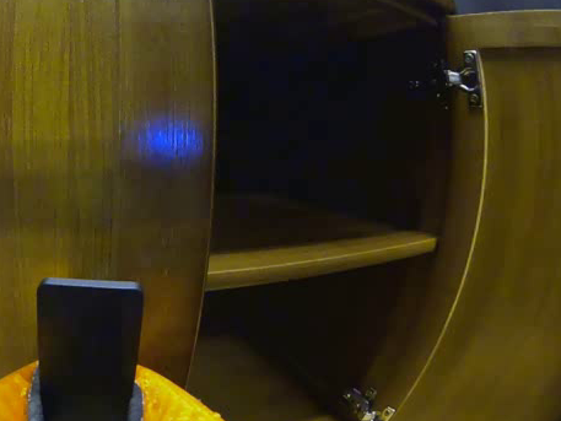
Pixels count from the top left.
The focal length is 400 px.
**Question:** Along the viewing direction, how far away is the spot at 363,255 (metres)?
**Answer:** approximately 0.29 m

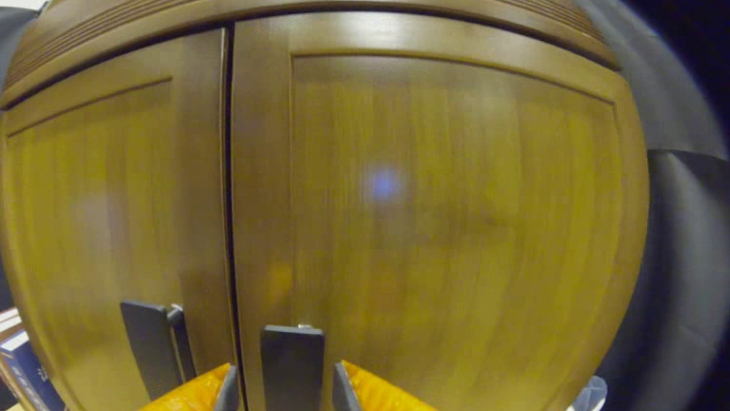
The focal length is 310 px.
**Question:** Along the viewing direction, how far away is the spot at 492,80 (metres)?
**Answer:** approximately 0.15 m

